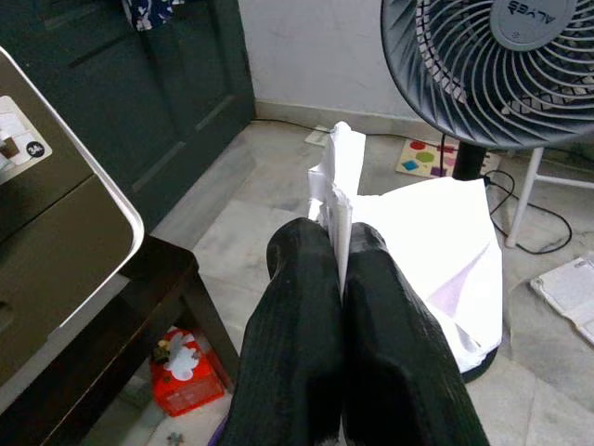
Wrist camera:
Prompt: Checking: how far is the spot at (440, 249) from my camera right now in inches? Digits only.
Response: 5.0

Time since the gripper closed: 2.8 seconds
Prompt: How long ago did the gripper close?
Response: 2.8 seconds ago

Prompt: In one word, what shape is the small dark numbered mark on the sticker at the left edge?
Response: Circle

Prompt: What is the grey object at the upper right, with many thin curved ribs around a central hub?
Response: It is an electric fan.

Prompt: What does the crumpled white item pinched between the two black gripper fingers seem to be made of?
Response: Paper

